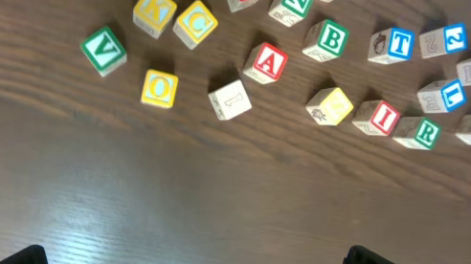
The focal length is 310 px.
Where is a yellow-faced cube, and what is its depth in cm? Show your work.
Position in the image: (329, 106)
Opposite edges: (316, 120), (343, 93)
Apparent size = sqrt((343 - 316)^2 + (120 - 93)^2) = 38 px
True size: about 3.9 cm
Depth = focal length * true size / apparent size = 310 * 3.9 / 38 = 31.8 cm
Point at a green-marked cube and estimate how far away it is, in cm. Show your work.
Position in the image: (104, 52)
Opposite edges: (91, 61), (118, 41)
Apparent size = sqrt((118 - 91)^2 + (61 - 41)^2) = 34 px
True size: about 3.0 cm
Depth = focal length * true size / apparent size = 310 * 3.0 / 34 = 27.4 cm
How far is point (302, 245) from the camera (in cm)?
37.2
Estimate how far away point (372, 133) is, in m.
0.36
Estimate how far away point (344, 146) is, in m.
0.37
